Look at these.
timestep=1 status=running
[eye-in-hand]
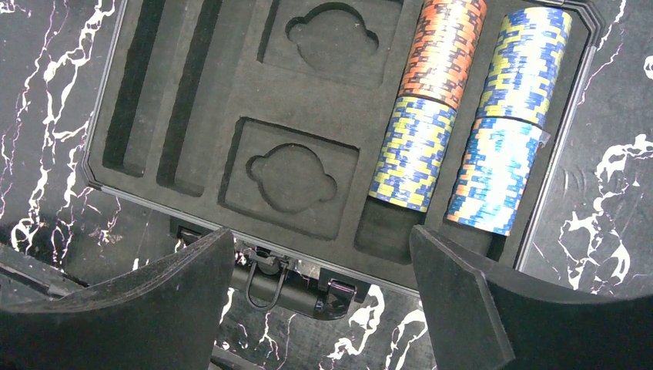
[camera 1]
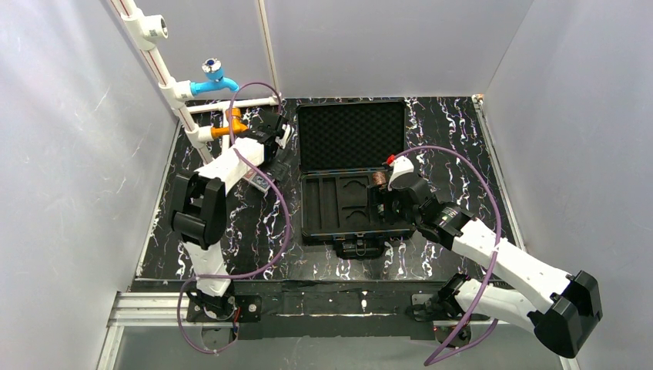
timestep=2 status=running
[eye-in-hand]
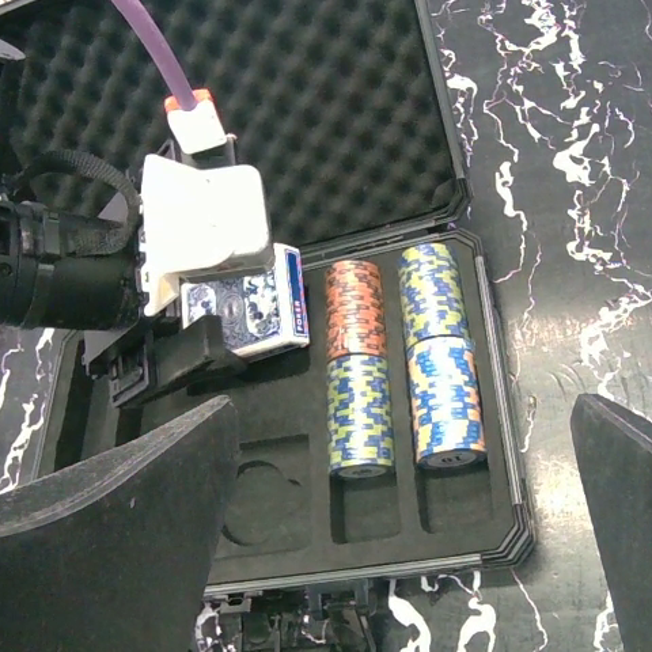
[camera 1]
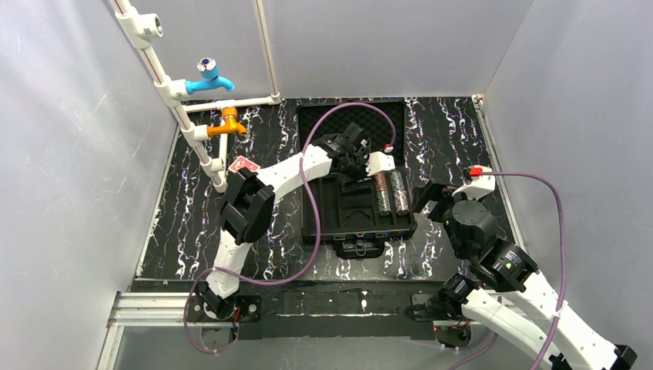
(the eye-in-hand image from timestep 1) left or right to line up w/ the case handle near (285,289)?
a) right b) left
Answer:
b) left
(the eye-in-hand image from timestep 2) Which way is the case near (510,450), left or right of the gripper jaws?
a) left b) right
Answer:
b) right
